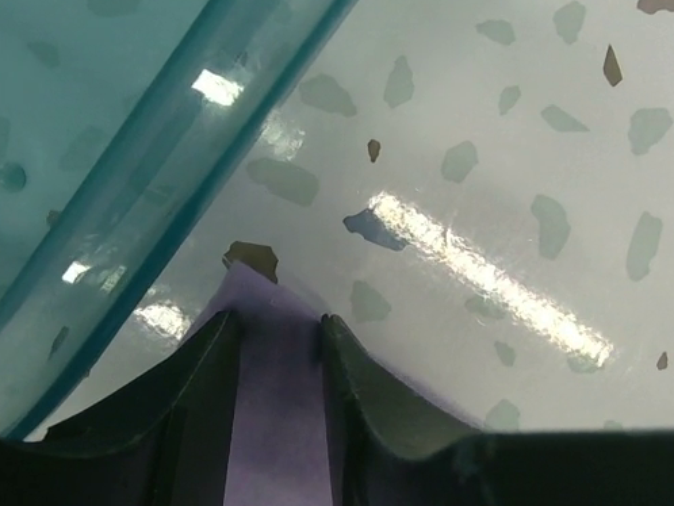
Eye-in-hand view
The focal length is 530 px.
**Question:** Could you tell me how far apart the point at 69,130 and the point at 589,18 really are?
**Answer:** 148 millimeters

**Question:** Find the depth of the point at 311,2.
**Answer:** 142 millimeters

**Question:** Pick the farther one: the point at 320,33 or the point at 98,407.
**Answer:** The point at 320,33

